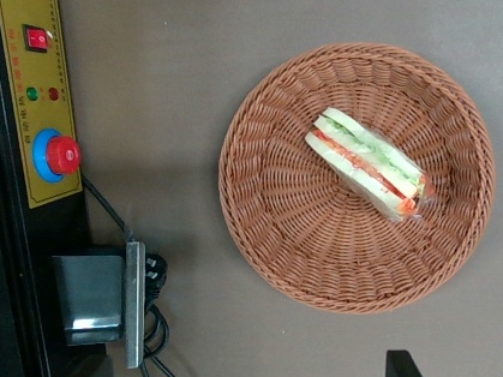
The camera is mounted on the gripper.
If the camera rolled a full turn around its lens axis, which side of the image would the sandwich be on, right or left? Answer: Right.
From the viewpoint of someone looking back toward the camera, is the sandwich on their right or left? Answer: Left.
